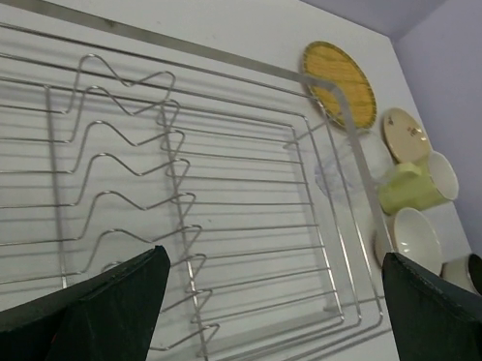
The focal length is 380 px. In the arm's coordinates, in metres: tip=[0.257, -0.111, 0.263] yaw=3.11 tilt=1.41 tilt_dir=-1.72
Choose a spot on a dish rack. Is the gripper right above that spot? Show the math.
Dish rack: pixel (126, 145)
Spot straight below the gripper: (109, 339)
Error right in the image ≈ -0.028 m (measured in the arm's xy plane; from this camera angle, the point appears right of the landing spot)
Error up in the image ≈ 0.193 m
Image right, in the arm's axes = (cos(yaw), sin(yaw)) = (cos(3.11), sin(3.11)) = (-1.000, 0.032)
Image up, in the arm's axes = (-sin(yaw), cos(yaw)) = (-0.032, -1.000)
Move = error right × image right + error up × image up = -0.028 × (-1.000, 0.032) + 0.193 × (-0.032, -1.000) = (0.022, -0.194) m
Target = tip + move = (0.257, -0.111) + (0.022, -0.194) = (0.279, -0.305) m
Length of the move = √(0.022² + (-0.194)²) = 0.195 m
Lined up (within 0.02 m)? 0.195 ≥ 0.02, so no
